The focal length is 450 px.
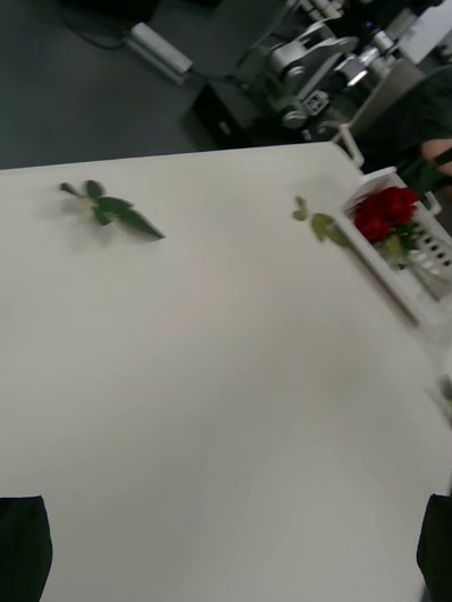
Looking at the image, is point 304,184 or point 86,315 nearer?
point 86,315

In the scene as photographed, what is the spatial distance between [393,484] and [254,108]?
2.45m

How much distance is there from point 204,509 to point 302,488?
0.15m

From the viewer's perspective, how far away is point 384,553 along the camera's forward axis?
22.18 inches

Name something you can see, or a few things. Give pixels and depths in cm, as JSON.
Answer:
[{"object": "red flowers", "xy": [385, 211], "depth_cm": 101.8}]

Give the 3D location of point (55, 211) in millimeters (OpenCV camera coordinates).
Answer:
(-211, -111, 551)

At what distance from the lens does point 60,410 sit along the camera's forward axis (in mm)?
424

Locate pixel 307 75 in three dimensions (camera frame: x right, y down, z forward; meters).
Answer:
(0.433, -1.210, 2.326)

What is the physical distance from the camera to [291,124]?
254.9cm

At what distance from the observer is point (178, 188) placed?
2.395ft

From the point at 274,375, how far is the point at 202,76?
9.061 feet

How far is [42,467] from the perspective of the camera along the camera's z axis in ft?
1.27

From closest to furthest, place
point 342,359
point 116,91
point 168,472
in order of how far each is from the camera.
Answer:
point 168,472, point 342,359, point 116,91

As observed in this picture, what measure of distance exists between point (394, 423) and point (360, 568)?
0.26 metres

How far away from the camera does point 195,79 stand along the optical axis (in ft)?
9.18

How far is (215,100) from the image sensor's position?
243.7 cm

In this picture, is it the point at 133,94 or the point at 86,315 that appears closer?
the point at 86,315

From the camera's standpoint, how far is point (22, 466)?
1.248 ft
